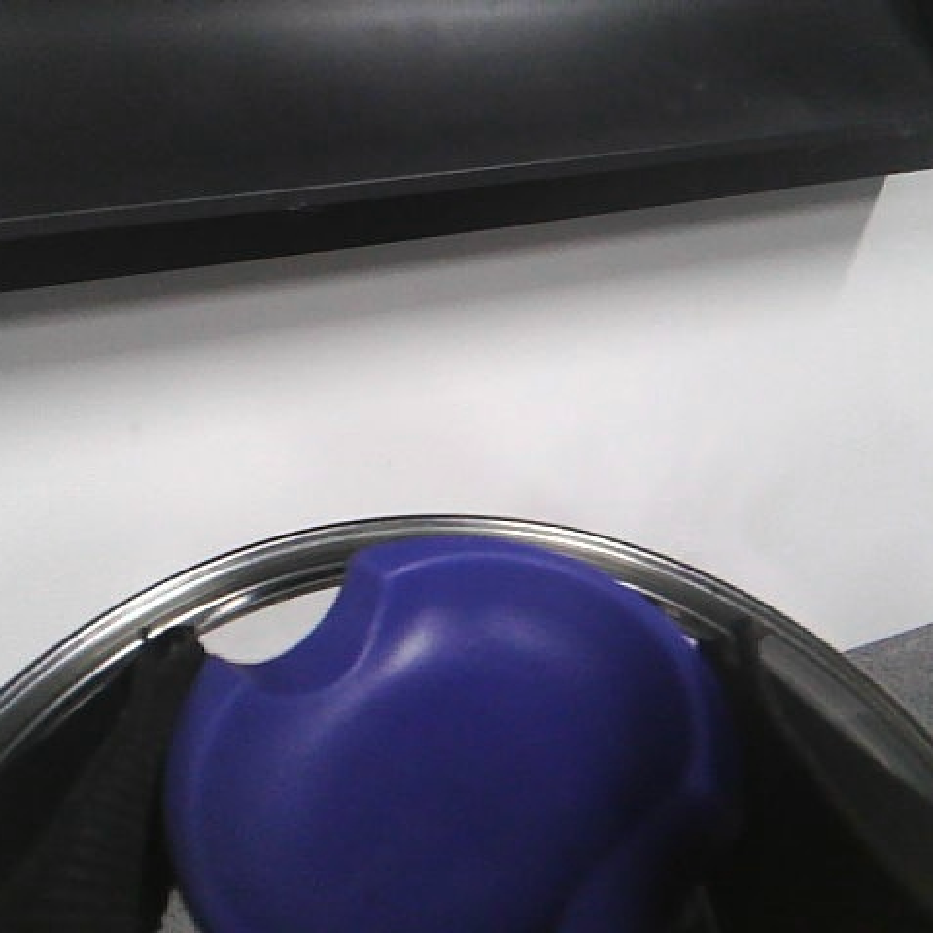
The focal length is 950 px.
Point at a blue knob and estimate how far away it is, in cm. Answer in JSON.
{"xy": [488, 749], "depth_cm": 9.8}
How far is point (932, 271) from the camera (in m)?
0.522
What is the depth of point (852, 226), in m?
0.495
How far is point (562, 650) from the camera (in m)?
0.103
